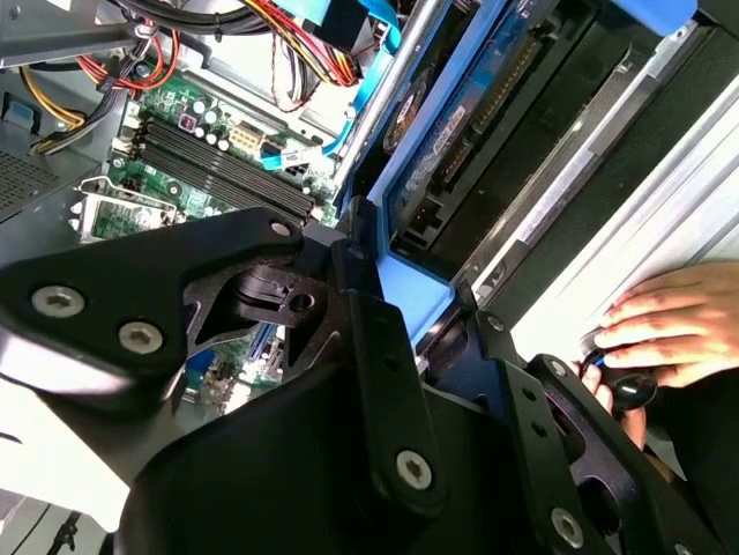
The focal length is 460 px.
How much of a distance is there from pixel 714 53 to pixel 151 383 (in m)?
0.195

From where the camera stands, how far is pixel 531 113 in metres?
0.125

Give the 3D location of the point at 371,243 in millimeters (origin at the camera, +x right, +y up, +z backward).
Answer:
(1, 9, -135)

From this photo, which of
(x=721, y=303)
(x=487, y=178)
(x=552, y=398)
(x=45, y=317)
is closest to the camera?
(x=45, y=317)

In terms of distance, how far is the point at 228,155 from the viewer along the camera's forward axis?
33.1 cm

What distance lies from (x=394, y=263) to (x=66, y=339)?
0.089 metres

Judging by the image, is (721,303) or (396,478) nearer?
(396,478)

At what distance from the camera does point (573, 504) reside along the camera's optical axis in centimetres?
7.3

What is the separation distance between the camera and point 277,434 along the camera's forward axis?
6.8 cm

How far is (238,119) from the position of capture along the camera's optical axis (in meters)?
0.324

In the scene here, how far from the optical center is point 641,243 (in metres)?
0.381

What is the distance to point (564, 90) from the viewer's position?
0.122 meters

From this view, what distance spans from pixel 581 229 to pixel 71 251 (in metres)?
0.178

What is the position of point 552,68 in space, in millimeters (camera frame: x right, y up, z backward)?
(49, 55, -120)

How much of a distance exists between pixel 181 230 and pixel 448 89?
0.302 ft

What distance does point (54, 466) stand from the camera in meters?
0.065

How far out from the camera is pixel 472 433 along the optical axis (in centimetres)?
8.6

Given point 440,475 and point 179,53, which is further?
point 179,53

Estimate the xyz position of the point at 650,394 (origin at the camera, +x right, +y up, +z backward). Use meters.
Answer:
(0.252, -0.106, -0.403)

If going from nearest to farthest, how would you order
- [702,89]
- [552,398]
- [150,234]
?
[150,234]
[552,398]
[702,89]

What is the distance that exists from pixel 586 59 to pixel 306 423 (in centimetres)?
11.3

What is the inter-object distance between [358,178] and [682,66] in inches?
4.96

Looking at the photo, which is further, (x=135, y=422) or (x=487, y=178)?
(x=487, y=178)
